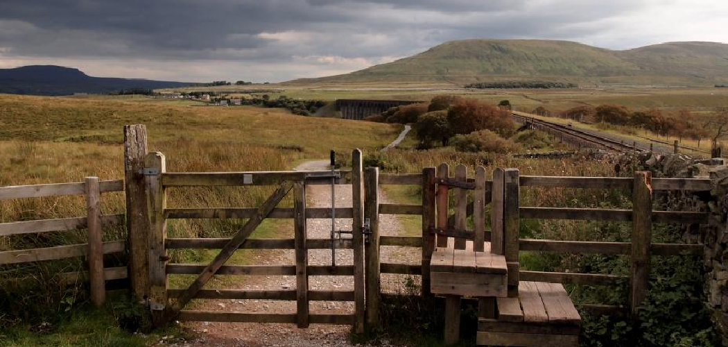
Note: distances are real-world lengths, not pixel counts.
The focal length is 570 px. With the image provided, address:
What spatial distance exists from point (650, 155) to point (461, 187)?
20.4 ft

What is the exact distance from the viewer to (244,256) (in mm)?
10492

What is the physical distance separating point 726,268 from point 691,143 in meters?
32.0

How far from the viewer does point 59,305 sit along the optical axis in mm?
7254

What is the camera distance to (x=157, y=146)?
29453mm

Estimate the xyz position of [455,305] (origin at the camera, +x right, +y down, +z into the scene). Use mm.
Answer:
(1023, 1482, 6391)

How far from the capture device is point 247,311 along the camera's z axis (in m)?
7.43

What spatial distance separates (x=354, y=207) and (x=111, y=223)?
3.23 metres

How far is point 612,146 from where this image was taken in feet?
91.0

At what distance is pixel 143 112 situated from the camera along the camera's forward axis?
62188mm

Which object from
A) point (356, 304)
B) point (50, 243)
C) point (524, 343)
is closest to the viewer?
point (524, 343)

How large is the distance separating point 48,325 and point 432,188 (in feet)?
16.5

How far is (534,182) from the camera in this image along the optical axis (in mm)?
6570

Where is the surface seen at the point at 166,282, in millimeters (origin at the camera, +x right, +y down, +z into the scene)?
(-2524, 1383, 7262)

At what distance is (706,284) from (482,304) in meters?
2.46

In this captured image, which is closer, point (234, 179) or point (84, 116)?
point (234, 179)

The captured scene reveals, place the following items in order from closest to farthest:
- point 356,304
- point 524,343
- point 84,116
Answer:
point 524,343, point 356,304, point 84,116

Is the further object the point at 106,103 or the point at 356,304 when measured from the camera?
the point at 106,103

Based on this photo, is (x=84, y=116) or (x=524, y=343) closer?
(x=524, y=343)

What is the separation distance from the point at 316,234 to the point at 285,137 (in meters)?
37.9

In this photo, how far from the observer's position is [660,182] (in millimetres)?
6445

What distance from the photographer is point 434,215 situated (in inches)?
266

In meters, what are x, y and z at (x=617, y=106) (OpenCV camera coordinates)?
(26.38, -6.96, 59.28)
